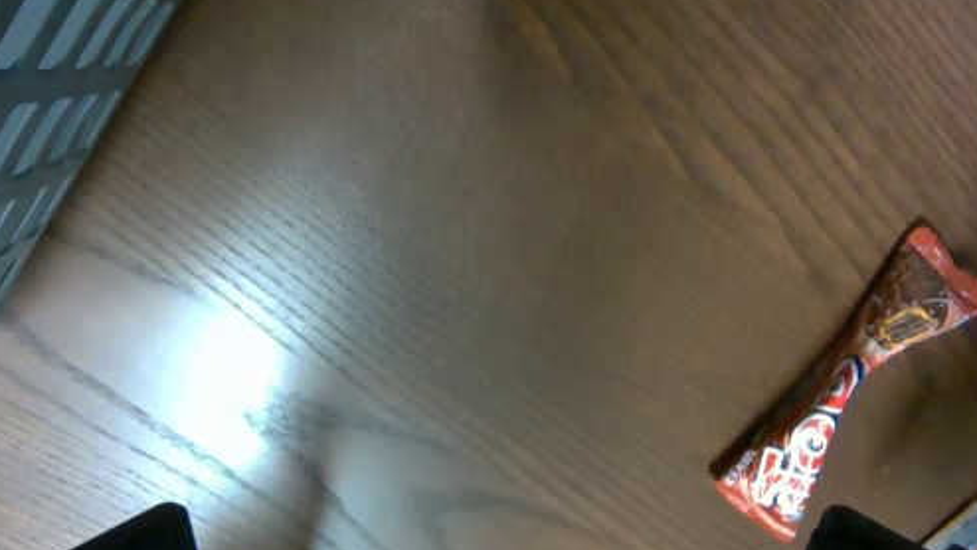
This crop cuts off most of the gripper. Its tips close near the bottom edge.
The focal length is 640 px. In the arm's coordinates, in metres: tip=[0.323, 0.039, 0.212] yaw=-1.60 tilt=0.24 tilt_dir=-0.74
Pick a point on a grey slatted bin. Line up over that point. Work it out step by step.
Grey slatted bin: pixel (8, 40)
Going straight down, the gripper lands at: (424, 259)
Error right in the picture ≈ -0.102 m
Error up in the picture ≈ 0.078 m
Picture right, in the arm's axes = (cos(yaw), sin(yaw)) = (cos(-1.60), sin(-1.60)) = (-0.029, -1.000)
Picture up, in the arm's axes = (-sin(yaw), cos(yaw)) = (1.000, -0.029)
Move = error right · picture right + error up · picture up = -0.102 · (-0.029, -1.000) + 0.078 · (1.000, -0.029) = (0.081, 0.100) m
Target = tip + move = (0.323, 0.039) + (0.081, 0.100) = (0.404, 0.139) m
Distance to move = √(0.081² + 0.100²) = 0.129 m
Lined up before the move (within 0.02 m)? 0.129 ≥ 0.02, so no
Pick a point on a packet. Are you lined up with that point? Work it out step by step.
Packet: pixel (922, 295)
Going straight down, the gripper lands at: (424, 259)
Error right in the picture ≈ 0.253 m
Error up in the picture ≈ -0.019 m
Picture right, in the arm's axes = (cos(yaw), sin(yaw)) = (cos(-1.60), sin(-1.60)) = (-0.029, -1.000)
Picture up, in the arm's axes = (-sin(yaw), cos(yaw)) = (1.000, -0.029)
Move = error right · picture right + error up · picture up = 0.253 · (-0.029, -1.000) + (-0.019) · (1.000, -0.029) = (-0.026, -0.252) m
Target = tip + move = (0.323, 0.039) + (-0.026, -0.252) = (0.297, -0.213) m
Distance to move = √((-0.026)² + (-0.252)²) = 0.253 m
Lined up (within 0.02 m)? 0.253 ≥ 0.02, so no
